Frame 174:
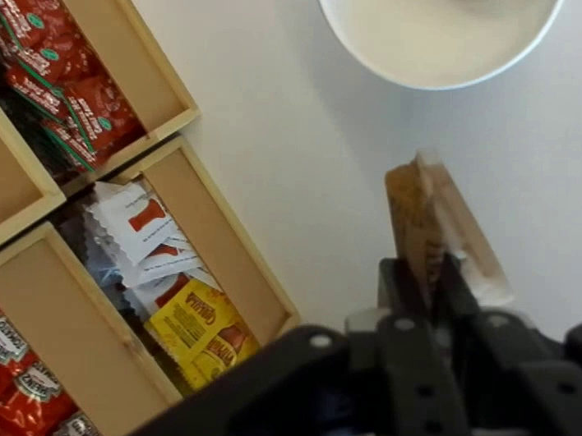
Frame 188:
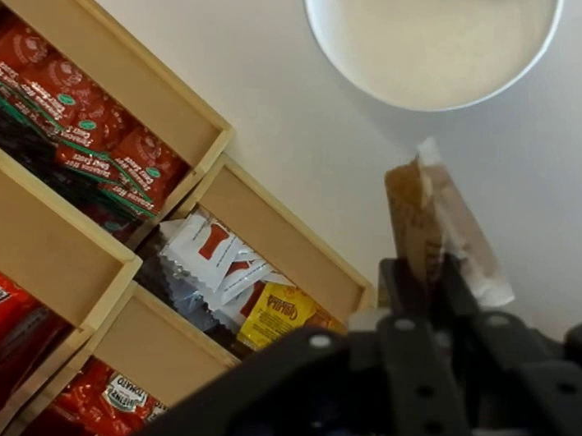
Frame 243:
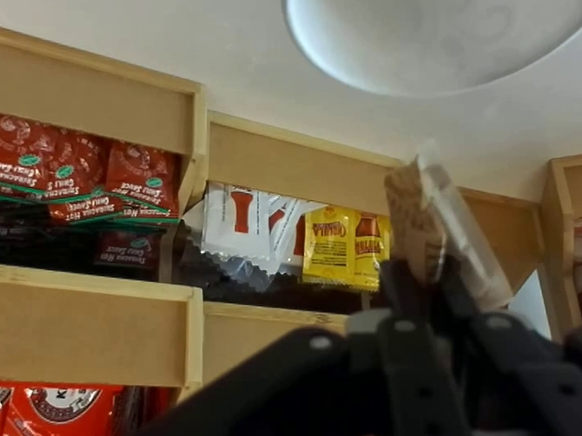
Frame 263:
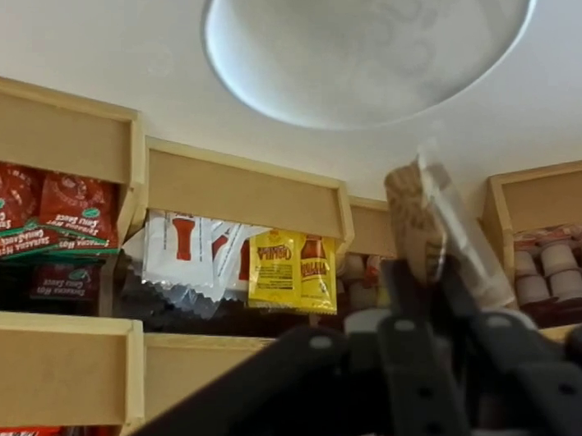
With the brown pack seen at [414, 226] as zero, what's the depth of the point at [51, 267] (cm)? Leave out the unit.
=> 20.5
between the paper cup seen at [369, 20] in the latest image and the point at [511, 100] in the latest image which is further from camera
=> point at [511, 100] in the latest image
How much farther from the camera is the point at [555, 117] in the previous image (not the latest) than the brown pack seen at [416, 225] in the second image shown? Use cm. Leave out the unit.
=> 26.0
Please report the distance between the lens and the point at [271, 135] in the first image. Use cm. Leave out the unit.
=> 40.0
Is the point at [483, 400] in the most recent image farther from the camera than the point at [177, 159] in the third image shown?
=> No
